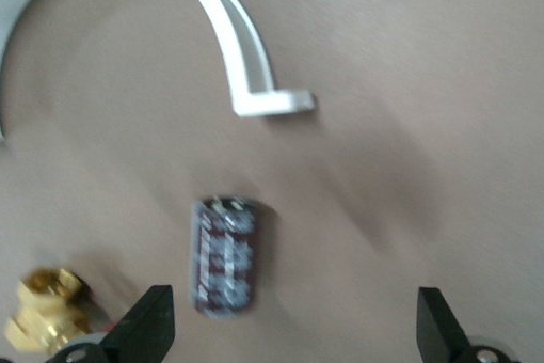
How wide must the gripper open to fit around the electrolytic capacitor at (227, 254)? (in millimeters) ~26 millimetres
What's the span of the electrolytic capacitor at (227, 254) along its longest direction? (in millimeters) ~52 millimetres
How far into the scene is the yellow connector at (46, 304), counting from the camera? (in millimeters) ~204 millimetres
